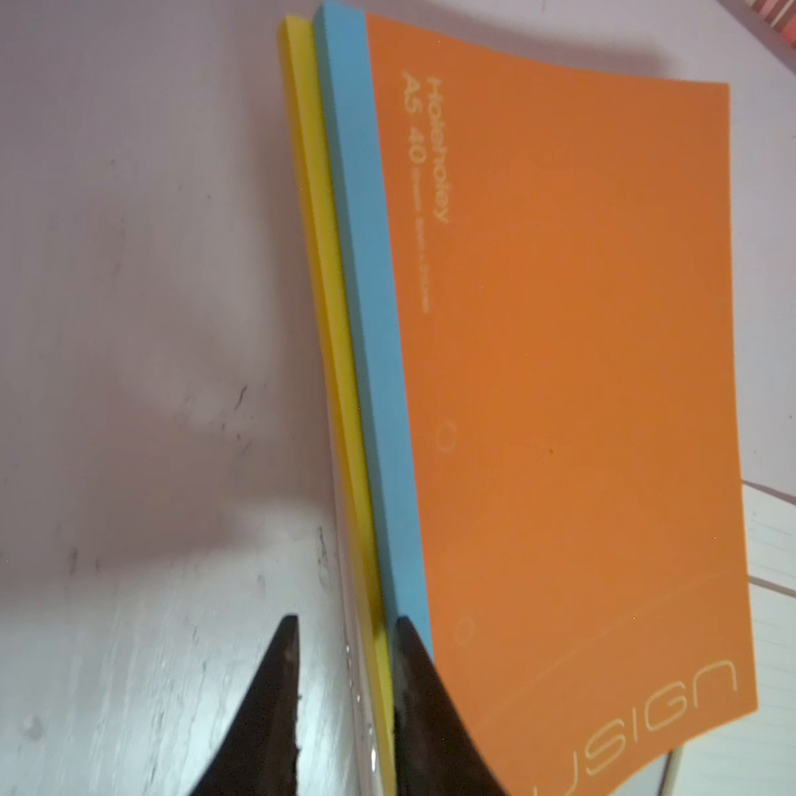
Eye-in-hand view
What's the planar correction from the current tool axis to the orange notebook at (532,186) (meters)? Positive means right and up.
[+0.048, +0.080]
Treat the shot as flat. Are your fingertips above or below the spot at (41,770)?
above
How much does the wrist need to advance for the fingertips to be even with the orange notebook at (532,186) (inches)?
2.4
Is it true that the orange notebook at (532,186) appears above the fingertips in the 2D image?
yes
